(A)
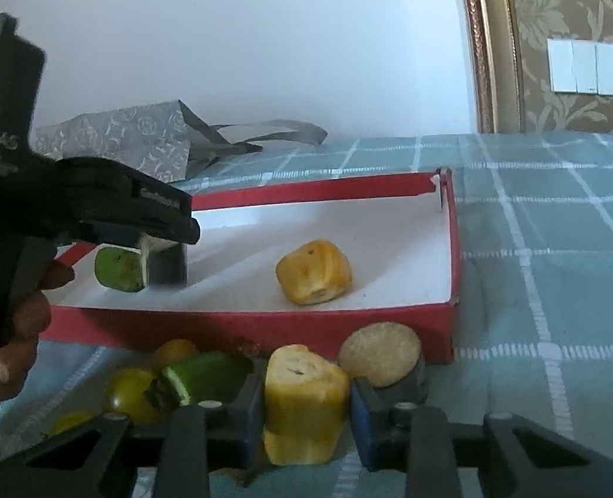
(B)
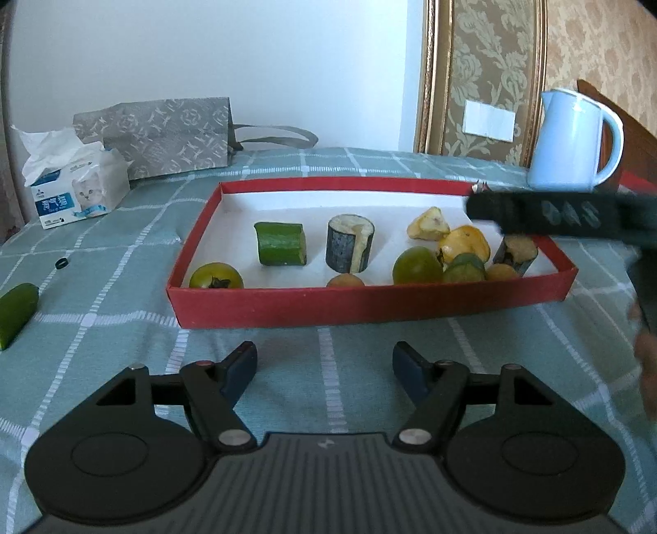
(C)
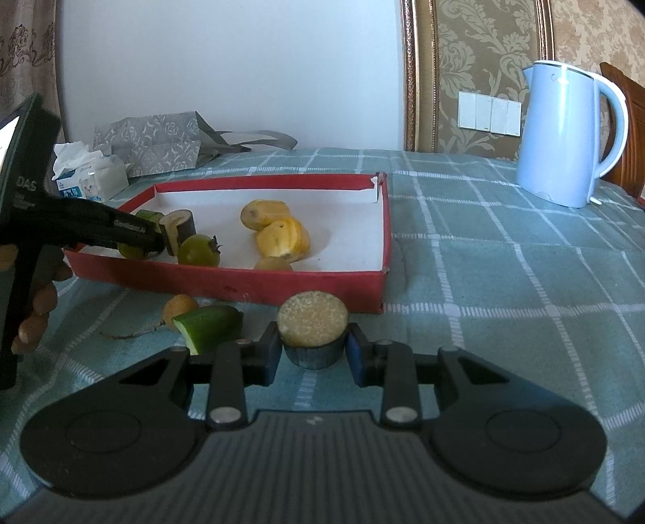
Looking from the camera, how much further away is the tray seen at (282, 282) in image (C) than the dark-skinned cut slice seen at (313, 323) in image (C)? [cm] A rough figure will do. Just about 7 centimeters.
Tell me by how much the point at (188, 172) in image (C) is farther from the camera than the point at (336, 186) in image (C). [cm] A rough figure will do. Around 19 centimeters deeper.
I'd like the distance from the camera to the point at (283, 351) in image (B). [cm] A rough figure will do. Maybe 18 centimeters.
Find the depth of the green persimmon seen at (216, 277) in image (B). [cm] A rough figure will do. It's roughly 17 centimeters from the lens.
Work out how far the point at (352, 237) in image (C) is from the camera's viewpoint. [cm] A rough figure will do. 29 centimeters.
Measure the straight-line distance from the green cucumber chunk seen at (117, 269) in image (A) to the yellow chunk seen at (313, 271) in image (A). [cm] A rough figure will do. My estimate is 16 centimeters.
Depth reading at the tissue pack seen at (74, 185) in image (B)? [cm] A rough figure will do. It's 29 centimeters away.
